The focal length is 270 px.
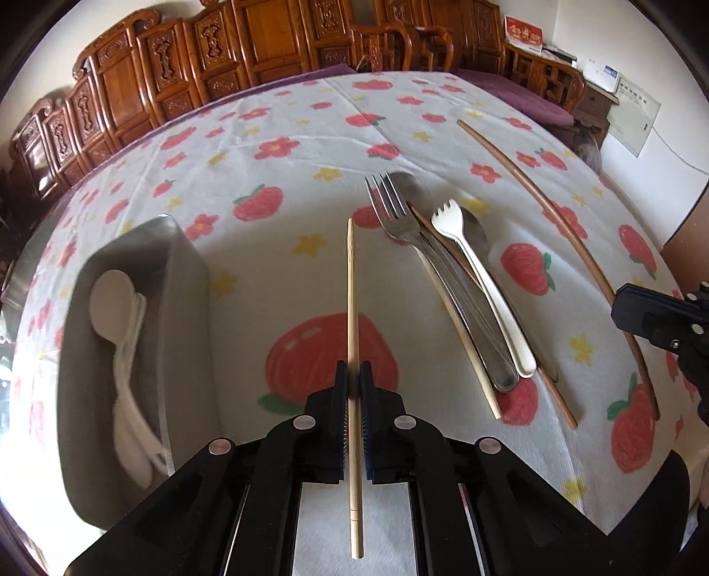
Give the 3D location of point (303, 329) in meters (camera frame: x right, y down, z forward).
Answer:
(-0.031, 0.018, 0.167)

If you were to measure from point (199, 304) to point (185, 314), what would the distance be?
0.02 meters

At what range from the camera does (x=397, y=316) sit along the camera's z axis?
168mm

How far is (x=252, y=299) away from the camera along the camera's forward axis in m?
0.18

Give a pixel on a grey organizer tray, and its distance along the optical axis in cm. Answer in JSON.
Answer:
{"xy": [133, 248], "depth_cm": 16.5}

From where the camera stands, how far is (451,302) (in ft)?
0.56

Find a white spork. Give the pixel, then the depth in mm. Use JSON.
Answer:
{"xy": [465, 248], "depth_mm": 171}

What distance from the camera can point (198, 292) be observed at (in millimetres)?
166

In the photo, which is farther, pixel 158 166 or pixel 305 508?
pixel 158 166

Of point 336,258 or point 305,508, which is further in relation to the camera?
point 336,258

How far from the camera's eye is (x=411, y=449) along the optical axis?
0.07 m

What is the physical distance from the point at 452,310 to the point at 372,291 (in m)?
0.05

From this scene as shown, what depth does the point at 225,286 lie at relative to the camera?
0.613ft

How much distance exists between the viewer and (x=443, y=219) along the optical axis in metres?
0.18

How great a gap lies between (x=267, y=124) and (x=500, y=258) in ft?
1.17

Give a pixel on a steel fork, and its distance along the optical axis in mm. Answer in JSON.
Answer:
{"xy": [395, 213], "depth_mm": 193}

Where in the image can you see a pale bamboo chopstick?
[351,284]

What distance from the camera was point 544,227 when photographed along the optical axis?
201 mm

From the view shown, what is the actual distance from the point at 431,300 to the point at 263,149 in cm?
26.9

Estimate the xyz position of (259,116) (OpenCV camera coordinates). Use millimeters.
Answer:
(-153, -299, 348)

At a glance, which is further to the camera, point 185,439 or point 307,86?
point 307,86

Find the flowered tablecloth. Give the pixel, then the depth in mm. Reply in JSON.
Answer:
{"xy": [275, 124], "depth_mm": 321}
